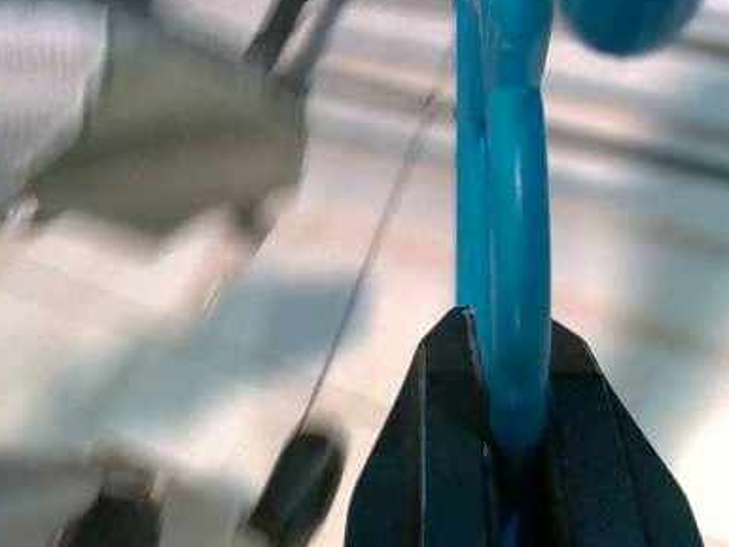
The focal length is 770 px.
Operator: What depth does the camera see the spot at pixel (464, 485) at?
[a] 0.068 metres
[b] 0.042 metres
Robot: [a] 0.068 metres
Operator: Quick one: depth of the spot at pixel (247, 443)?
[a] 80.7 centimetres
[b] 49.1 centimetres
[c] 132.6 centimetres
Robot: [a] 80.7 centimetres
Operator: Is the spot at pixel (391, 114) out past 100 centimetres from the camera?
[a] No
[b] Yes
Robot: [a] No
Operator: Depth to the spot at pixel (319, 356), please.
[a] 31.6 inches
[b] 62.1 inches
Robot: [a] 31.6 inches
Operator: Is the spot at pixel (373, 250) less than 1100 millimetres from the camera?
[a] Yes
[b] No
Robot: [a] Yes
